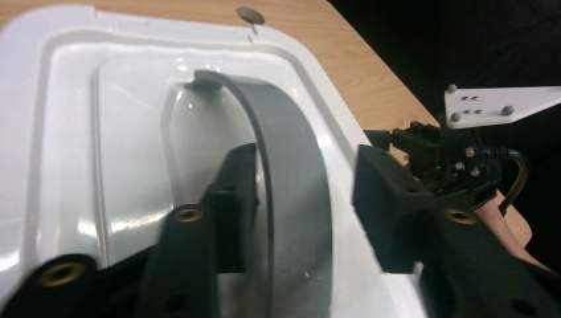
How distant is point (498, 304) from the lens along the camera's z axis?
0.047m

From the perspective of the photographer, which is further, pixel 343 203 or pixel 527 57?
pixel 527 57

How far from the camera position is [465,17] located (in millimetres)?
808

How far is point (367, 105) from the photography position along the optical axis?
0.456 metres

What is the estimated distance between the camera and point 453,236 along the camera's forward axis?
0.062 metres

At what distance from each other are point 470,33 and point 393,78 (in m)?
0.469

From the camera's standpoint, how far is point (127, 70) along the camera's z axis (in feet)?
0.753

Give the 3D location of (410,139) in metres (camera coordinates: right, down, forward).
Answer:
(0.130, -0.018, 0.282)

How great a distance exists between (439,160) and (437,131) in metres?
0.037

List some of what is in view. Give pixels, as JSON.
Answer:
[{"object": "grey handle", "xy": [291, 179]}]

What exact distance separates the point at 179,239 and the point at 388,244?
57 mm

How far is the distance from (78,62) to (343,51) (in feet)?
1.443

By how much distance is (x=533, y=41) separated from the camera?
735 millimetres

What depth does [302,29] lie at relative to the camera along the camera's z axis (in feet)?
1.722

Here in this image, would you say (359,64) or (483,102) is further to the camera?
(359,64)

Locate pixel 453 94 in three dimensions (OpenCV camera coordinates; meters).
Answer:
(0.143, -0.052, 0.234)

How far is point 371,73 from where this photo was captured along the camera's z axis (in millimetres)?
526

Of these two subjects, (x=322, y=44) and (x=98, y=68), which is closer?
(x=98, y=68)
